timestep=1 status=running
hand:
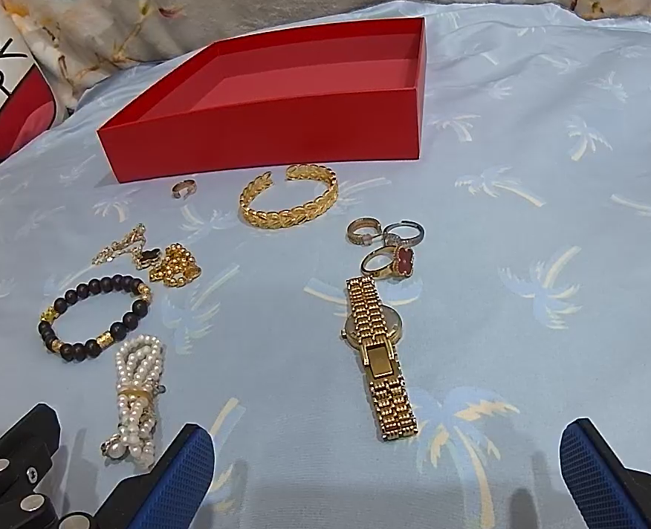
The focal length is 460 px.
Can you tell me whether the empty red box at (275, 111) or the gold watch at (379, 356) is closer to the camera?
The gold watch

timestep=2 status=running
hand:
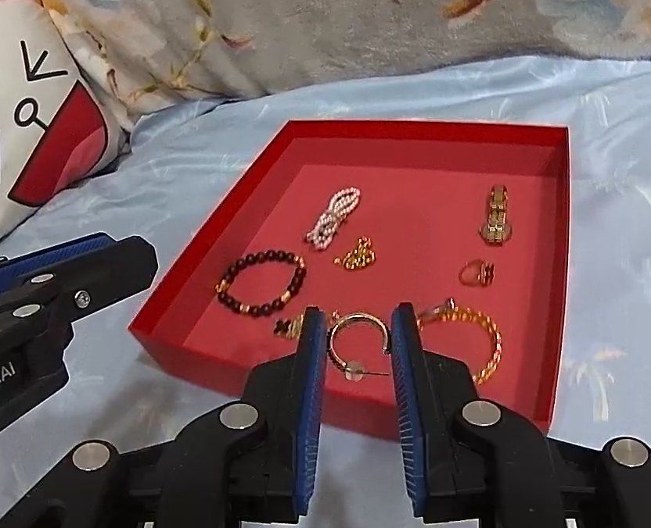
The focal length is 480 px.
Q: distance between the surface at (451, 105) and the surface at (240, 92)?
27.0 cm

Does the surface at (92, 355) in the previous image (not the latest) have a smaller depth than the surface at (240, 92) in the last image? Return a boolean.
True

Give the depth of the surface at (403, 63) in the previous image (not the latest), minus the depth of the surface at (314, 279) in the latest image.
10.8 cm

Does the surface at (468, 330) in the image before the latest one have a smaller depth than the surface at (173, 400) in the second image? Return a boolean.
True

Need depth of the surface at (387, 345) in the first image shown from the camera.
16.8 cm

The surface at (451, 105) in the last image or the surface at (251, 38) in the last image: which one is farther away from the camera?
The surface at (251, 38) in the last image

